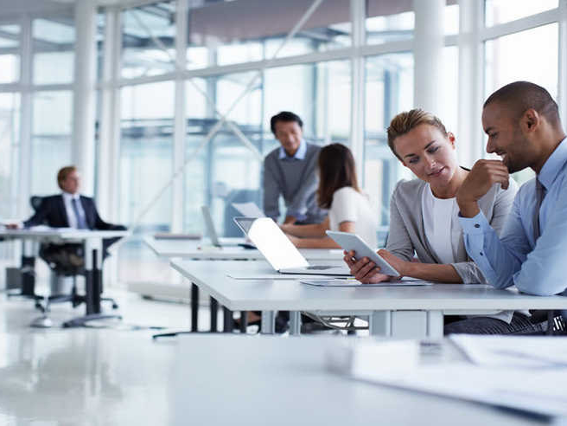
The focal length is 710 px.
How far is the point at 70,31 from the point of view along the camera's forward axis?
854cm

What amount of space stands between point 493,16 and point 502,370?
5439 millimetres

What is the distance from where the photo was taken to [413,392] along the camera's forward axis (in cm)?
71

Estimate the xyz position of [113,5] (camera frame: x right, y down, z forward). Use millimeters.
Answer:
(-2048, -2497, 8506)

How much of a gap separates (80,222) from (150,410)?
3660mm

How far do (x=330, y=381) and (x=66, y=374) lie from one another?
3643mm

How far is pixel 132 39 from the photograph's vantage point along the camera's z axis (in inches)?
332

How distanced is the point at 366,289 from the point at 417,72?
14.0 feet

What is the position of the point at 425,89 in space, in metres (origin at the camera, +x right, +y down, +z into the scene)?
(1.12, -0.98, 5.67)

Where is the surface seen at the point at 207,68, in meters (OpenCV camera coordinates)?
(-0.82, -1.57, 7.71)

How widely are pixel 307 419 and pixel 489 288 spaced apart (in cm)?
142

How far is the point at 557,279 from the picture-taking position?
171cm

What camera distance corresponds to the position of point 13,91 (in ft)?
27.7

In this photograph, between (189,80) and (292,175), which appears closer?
(292,175)

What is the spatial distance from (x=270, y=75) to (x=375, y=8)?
135cm

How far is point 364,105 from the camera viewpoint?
21.9 feet

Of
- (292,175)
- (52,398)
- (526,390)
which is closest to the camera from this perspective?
(526,390)

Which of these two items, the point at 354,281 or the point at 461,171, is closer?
the point at 354,281

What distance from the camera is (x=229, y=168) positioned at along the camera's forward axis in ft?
25.2

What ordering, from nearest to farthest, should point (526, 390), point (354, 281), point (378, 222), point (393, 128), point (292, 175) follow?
point (526, 390)
point (354, 281)
point (393, 128)
point (292, 175)
point (378, 222)

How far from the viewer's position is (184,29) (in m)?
7.94

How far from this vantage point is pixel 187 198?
8.03 meters

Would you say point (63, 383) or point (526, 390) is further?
point (63, 383)
